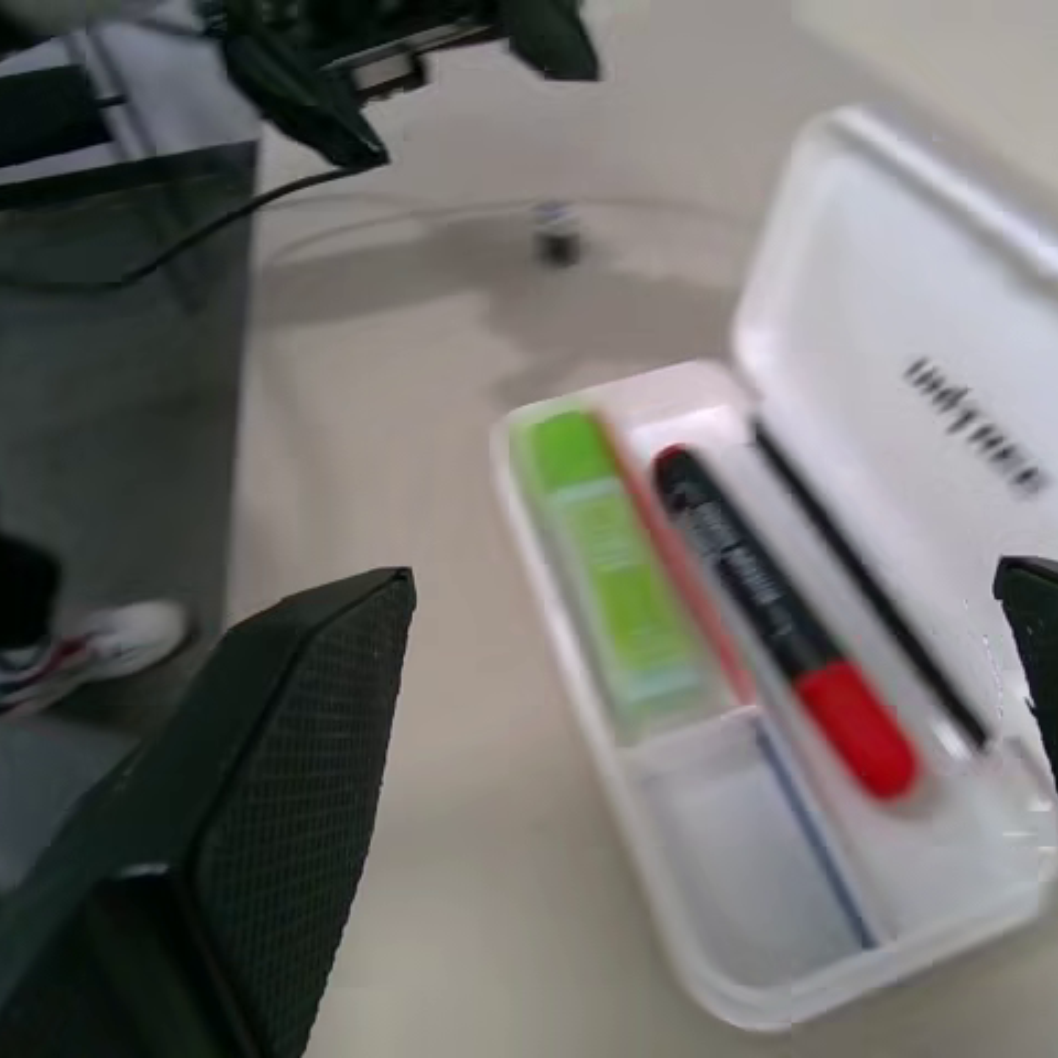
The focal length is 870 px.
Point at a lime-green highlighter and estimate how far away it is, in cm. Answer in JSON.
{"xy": [642, 638], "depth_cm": 22.6}
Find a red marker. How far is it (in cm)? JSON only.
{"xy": [858, 726], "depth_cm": 20.0}
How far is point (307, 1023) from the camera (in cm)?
7.1
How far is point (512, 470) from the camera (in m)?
0.283
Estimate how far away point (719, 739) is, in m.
0.210
